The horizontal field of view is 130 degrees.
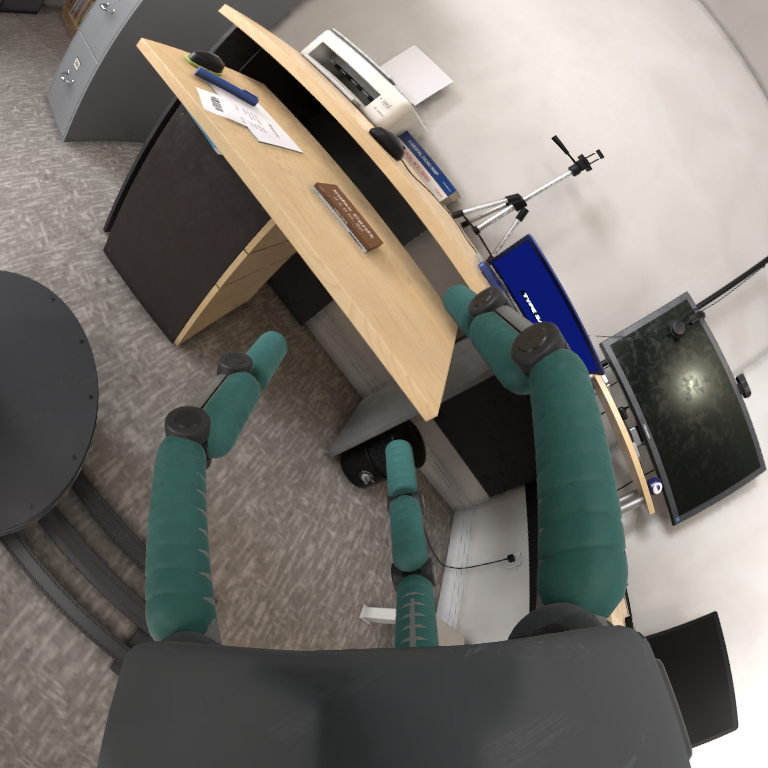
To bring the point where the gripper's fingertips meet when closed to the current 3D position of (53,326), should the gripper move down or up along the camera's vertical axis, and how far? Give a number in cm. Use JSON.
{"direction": "up", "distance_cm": 9.3}

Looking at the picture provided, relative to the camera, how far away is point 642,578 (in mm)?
721

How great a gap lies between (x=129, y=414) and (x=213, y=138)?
643 mm

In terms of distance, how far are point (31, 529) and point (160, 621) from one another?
0.74 m

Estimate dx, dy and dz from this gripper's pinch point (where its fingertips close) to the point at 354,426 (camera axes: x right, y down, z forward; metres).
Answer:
(-0.103, 0.156, 1.041)

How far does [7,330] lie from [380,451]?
1035 millimetres

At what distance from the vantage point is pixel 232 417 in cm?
10.1

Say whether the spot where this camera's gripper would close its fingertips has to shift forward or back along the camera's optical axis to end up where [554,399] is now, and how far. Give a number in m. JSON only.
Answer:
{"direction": "back", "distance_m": 0.103}

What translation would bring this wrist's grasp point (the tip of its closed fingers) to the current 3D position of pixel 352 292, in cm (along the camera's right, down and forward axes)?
(-3.3, -10.3, 21.4)

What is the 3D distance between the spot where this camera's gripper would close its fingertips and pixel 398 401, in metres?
0.96

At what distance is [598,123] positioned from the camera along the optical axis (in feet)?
2.48

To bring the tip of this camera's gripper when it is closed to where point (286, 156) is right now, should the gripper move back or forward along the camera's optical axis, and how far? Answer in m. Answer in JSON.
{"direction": "forward", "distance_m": 0.266}

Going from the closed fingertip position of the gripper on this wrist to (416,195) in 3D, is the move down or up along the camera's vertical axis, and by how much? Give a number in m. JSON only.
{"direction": "up", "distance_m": 0.321}

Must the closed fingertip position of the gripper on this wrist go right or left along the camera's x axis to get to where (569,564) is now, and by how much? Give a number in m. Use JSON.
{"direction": "right", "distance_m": 0.031}

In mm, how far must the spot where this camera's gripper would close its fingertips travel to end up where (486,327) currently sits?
74

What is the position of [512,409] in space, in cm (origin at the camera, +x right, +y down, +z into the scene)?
(51.4, 10.2, 128.2)

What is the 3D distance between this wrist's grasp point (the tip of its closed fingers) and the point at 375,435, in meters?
0.89

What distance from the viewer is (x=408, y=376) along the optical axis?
0.40 m

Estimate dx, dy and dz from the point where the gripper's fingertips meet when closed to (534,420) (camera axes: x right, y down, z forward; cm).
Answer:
(3.7, 1.1, -9.8)

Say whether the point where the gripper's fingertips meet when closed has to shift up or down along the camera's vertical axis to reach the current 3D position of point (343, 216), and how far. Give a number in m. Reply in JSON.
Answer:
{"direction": "up", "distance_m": 0.245}
